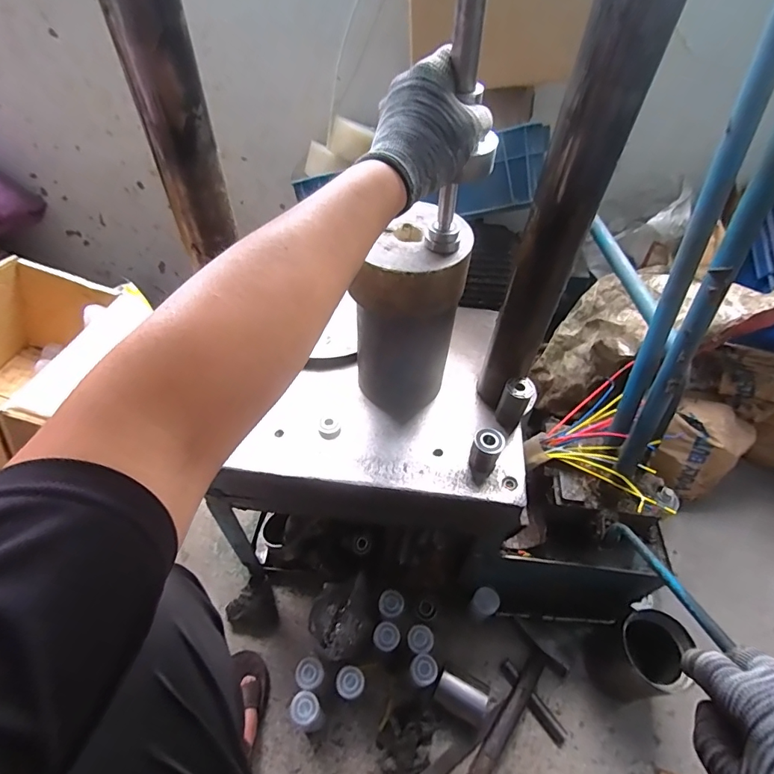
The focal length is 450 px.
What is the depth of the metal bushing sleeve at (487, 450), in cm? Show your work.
Edge pixels: (496, 429), (473, 476)
Actual size ≈ 7.0 cm
Apparent size = √((496 - 473)² + (476 - 429)²) = 52 px
Depth = focal length · actual size / apparent size = 450 · 7.0 / 52 = 60.6 cm
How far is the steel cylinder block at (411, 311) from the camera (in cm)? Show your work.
Edge pixels: (428, 202), (377, 407)
Actual size ≈ 28.1 cm
Apparent size = √((428 - 377)² + (407 - 202)²) = 211 px
Depth = focal length · actual size / apparent size = 450 · 28.1 / 211 = 59.9 cm
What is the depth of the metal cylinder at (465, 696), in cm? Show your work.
Edge pixels: (436, 684), (487, 714)
Actual size ≈ 10.0 cm
Apparent size = √((487 - 436)² + (714 - 684)²) = 59 px
Depth = focal length · actual size / apparent size = 450 · 10.0 / 59 = 76.3 cm
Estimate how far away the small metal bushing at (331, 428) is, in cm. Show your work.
Edge pixels: (329, 417), (329, 440)
Actual size ≈ 3.2 cm
Apparent size = 440 - 417 = 23 px
Depth = focal length · actual size / apparent size = 450 · 3.2 / 23 = 62.6 cm
